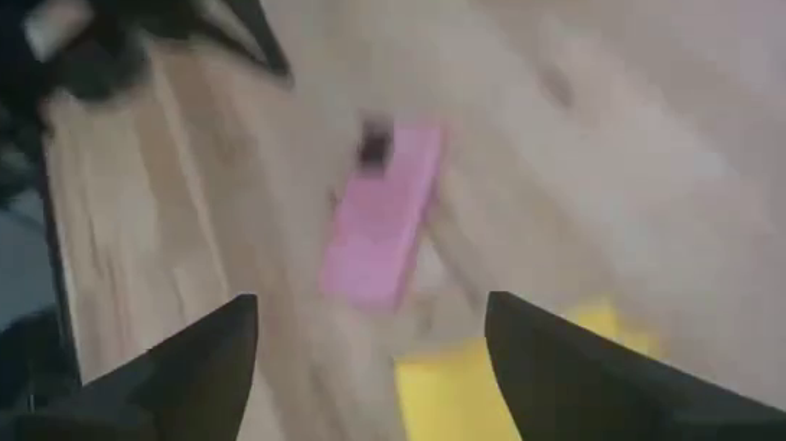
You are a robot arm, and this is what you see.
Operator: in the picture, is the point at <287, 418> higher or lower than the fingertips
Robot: lower
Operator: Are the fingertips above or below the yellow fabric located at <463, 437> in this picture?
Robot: above
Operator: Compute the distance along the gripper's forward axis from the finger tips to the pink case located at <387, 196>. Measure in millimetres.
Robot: approximately 257 millimetres
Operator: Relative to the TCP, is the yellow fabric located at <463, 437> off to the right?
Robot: yes
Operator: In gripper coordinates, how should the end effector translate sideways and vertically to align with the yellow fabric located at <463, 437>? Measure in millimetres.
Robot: right: 65 millimetres; down: 141 millimetres
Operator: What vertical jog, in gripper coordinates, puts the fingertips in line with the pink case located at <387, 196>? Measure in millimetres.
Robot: down: 48 millimetres
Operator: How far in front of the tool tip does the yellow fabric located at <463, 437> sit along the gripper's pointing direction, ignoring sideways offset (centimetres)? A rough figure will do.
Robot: approximately 11 centimetres
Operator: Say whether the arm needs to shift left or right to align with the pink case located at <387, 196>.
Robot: right
